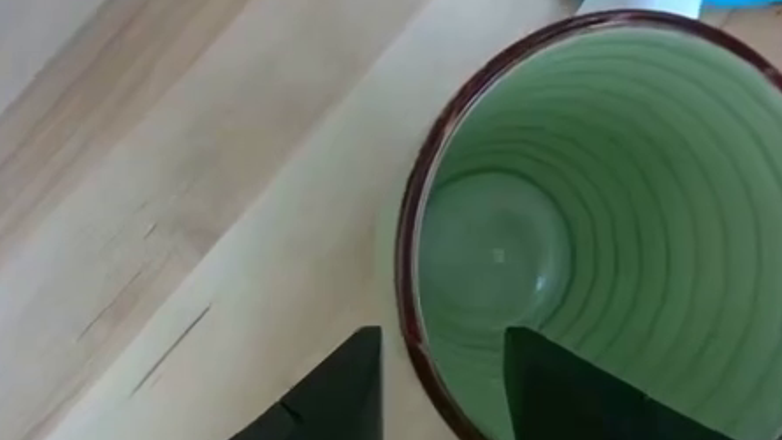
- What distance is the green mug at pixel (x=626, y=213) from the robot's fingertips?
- The gap from the gripper tips to the green mug at pixel (x=626, y=213) is around 7.3 cm.
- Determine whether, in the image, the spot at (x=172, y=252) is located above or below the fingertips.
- In the image, the spot at (x=172, y=252) is above the fingertips.
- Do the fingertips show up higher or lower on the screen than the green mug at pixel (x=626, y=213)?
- In the shot, the fingertips appear lower than the green mug at pixel (x=626, y=213).
